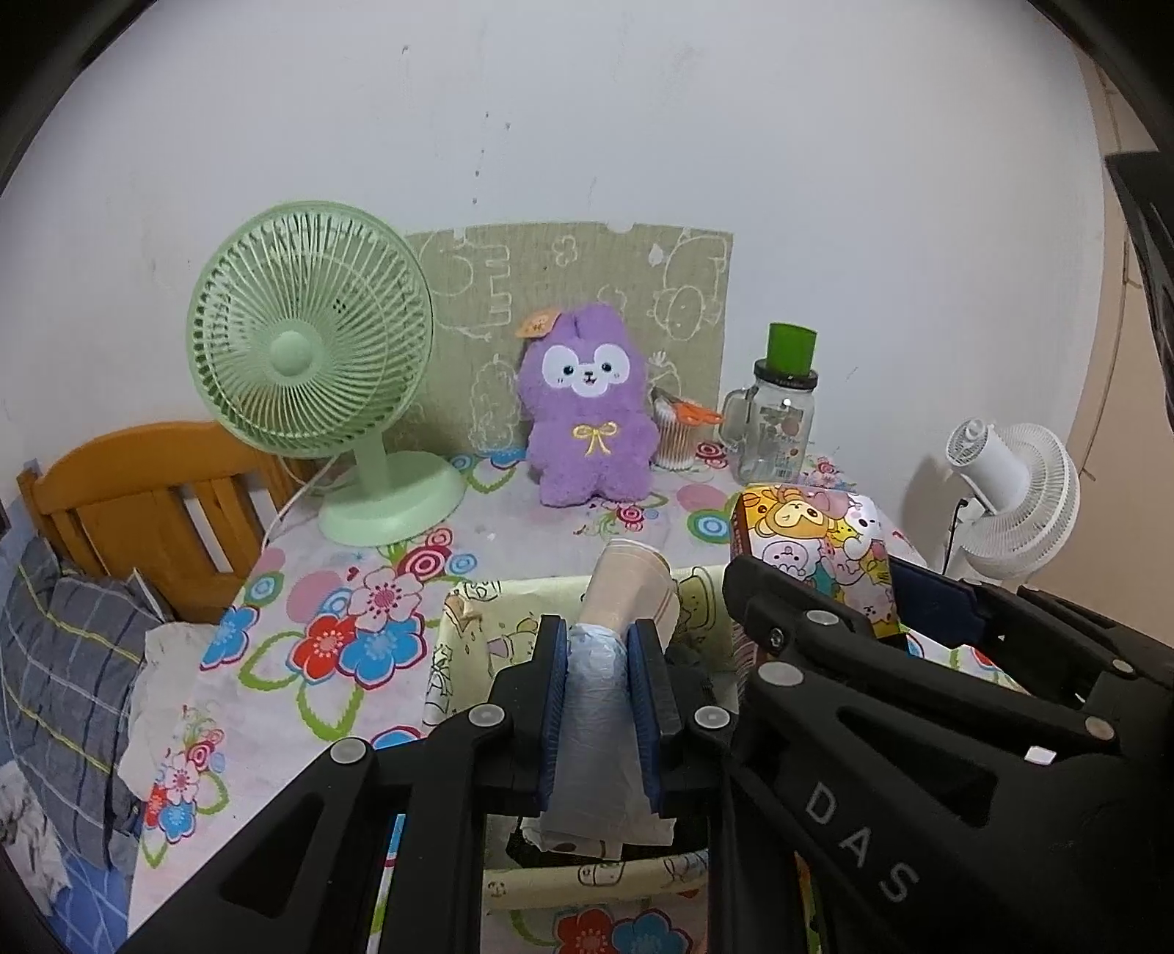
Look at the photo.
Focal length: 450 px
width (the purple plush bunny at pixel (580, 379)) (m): 0.123
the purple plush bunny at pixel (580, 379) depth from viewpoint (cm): 44.2
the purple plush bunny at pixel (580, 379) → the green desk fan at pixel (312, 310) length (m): 0.267
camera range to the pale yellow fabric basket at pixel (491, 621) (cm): 23.8
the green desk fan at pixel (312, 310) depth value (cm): 25.1
